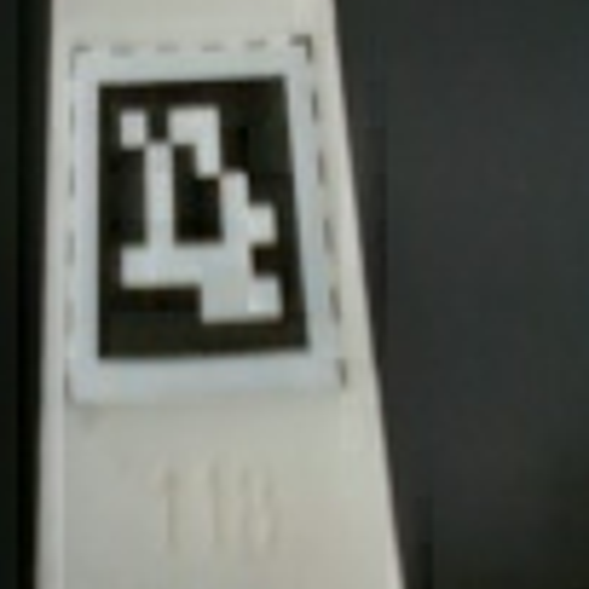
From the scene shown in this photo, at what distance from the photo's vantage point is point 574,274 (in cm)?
23.1

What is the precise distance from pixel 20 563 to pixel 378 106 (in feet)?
0.34

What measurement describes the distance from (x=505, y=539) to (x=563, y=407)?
2.4 cm

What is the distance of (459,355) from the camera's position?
220 mm

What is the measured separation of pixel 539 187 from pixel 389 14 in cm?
4.3

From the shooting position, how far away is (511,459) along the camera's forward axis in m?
0.22

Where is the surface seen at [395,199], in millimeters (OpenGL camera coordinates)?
(24, 13, -222)

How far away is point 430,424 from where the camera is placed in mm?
215

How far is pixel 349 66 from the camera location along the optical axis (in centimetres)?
22.5

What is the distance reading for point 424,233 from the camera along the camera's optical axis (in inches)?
8.77

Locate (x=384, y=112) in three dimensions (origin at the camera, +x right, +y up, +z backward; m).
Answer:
(0.021, 0.025, -0.225)

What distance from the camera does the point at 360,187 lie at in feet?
0.72

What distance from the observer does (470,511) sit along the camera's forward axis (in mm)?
214

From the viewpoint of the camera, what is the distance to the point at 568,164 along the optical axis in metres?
0.23

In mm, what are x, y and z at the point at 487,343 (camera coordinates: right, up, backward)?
(45, -6, -222)
